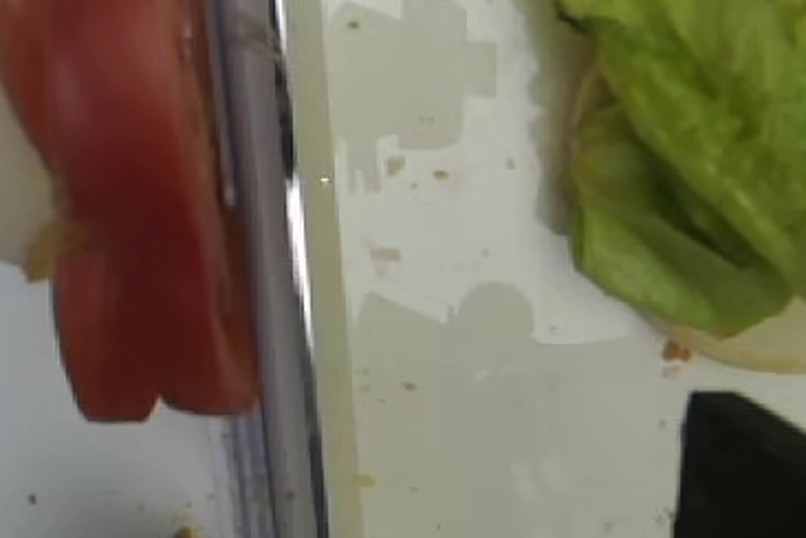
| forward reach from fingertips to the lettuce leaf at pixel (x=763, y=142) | 6.9 centimetres |
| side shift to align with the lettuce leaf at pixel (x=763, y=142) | Right 7.6 centimetres |
